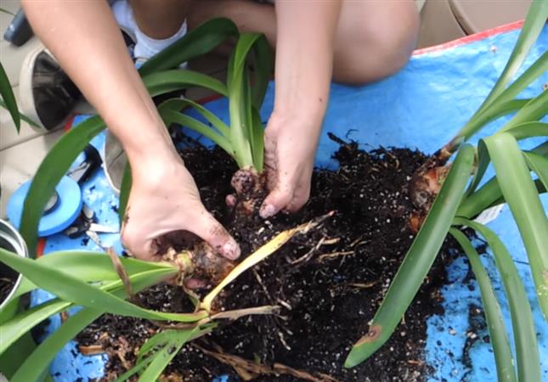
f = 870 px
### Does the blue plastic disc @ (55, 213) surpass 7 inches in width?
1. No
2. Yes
1

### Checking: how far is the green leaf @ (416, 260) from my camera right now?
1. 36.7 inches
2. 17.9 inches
1

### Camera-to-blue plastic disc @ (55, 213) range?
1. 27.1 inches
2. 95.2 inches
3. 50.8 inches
3

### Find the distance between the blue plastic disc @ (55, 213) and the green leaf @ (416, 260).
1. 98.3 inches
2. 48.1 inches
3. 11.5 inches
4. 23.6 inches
4

